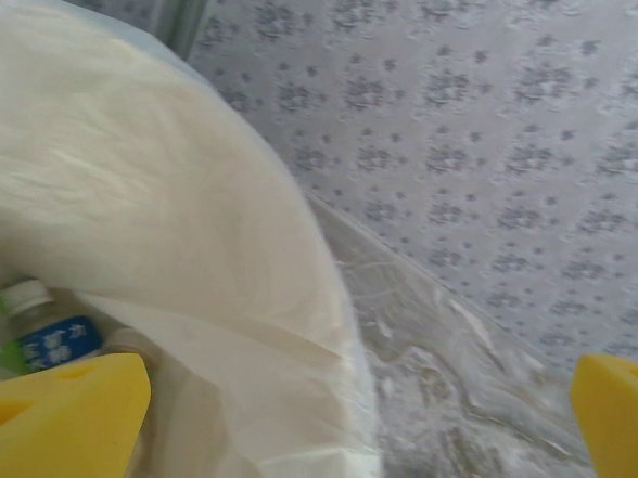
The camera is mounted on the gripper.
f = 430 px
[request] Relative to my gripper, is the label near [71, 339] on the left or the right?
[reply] Left.
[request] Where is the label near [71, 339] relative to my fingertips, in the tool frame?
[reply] Left by 20.9 centimetres, then down by 14.1 centimetres, then forward by 16.8 centimetres.
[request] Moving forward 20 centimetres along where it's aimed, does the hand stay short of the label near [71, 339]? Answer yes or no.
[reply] No.
